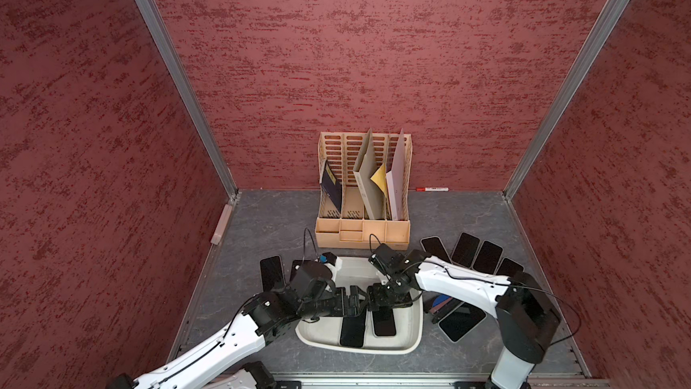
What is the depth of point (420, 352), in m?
0.833
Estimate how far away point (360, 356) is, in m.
0.822
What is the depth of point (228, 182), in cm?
121.7
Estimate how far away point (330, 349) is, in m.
0.771
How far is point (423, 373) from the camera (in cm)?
80.4
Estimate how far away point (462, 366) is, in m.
0.810
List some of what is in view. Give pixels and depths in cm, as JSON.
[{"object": "black phone", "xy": [272, 267], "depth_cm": 99.7}, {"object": "grey cardboard folder", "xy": [375, 197], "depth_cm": 102.9}, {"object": "dark blue booklet", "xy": [331, 183], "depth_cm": 113.8}, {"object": "beige plastic file organizer", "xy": [365, 180], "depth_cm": 91.6}, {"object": "pink grey folder", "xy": [395, 199], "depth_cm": 95.9}]
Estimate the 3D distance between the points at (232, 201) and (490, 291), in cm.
110.2
